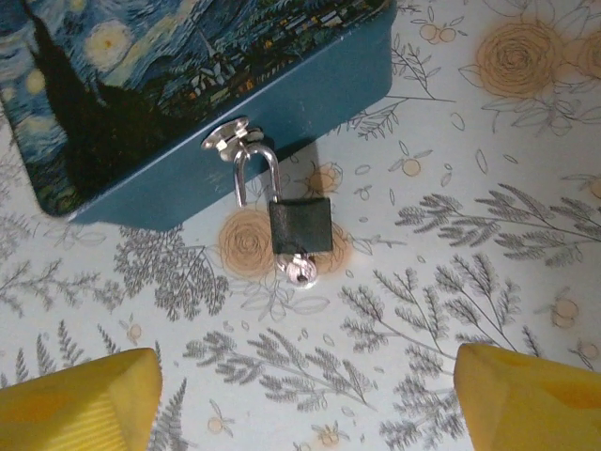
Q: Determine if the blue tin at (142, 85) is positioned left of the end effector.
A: yes
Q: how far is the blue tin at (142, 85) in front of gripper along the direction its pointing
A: 9.3cm
